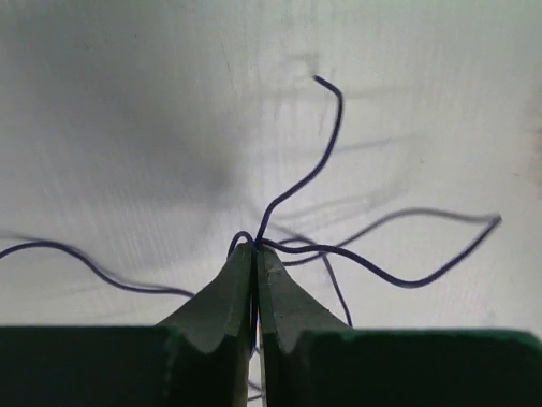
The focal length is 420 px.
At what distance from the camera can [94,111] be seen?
12.7cm

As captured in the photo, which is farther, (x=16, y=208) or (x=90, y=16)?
(x=16, y=208)

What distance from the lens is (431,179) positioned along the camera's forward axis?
0.175 metres

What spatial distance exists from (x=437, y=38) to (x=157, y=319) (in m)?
0.159

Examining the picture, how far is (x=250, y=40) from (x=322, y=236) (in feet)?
0.289

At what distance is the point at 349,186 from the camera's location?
6.58 inches

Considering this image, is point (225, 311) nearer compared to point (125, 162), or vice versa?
point (225, 311)

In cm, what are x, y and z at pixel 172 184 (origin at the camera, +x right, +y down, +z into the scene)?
(-3.5, -0.7, 14.9)

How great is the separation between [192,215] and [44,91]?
65 mm

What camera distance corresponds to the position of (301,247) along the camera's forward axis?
0.596ft

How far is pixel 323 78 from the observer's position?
0.138 metres

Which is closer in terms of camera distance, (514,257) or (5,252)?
(5,252)

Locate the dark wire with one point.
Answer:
(338, 116)

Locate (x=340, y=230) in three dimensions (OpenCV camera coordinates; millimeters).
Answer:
(30, 11, 181)

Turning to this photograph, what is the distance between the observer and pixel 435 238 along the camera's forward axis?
0.197 meters

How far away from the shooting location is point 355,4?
0.126 meters

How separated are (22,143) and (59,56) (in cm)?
3.1

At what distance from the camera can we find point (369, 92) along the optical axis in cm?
14.5
